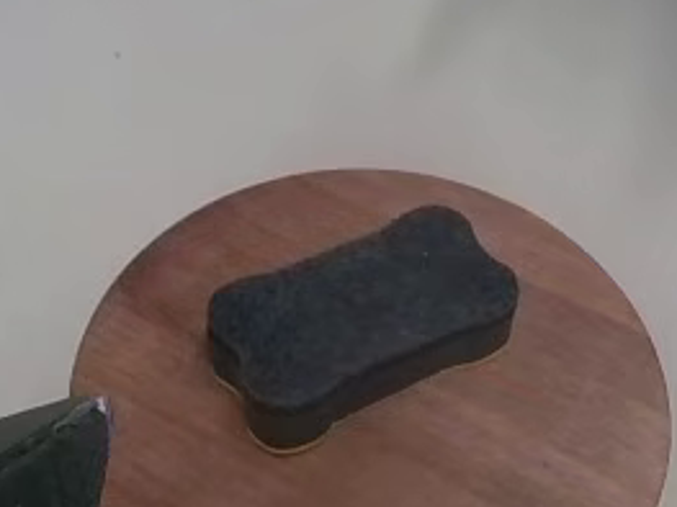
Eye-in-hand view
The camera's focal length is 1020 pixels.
For the spot at pixel (x=433, y=39) versus the spot at pixel (x=194, y=443), the deeper object is the spot at pixel (x=433, y=39).
Measured from the camera, the spot at pixel (x=271, y=34) is 32.7 cm away.
Relative to the camera, the spot at pixel (x=166, y=158) sits at a depth of 28.9 cm.
Relative to the camera, the spot at pixel (x=39, y=474) sits at a depth of 8.3 cm.
